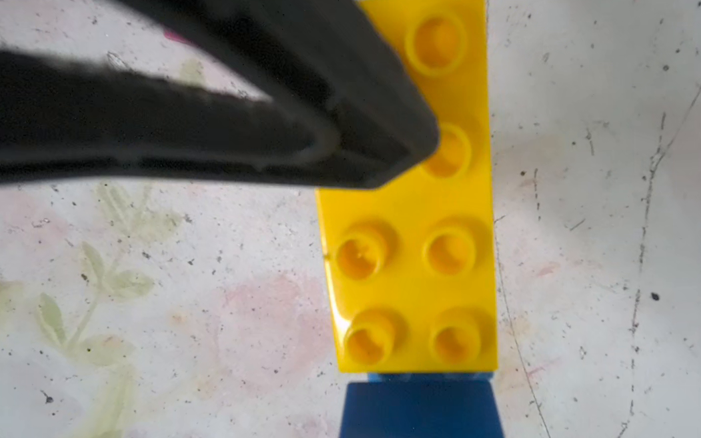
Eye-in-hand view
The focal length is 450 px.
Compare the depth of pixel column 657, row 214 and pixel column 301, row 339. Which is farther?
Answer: pixel column 301, row 339
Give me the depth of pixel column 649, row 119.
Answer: 16.8 cm
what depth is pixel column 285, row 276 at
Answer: 21.9 cm
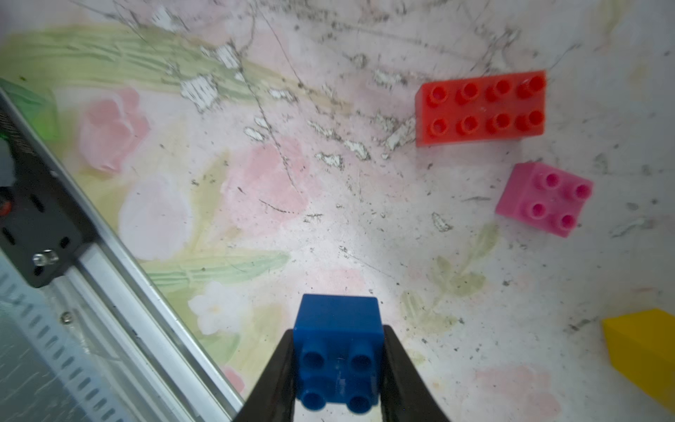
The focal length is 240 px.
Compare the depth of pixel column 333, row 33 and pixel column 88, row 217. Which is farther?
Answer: pixel column 88, row 217
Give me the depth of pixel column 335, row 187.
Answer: 16.4 cm
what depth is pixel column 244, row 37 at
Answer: 16.0 cm
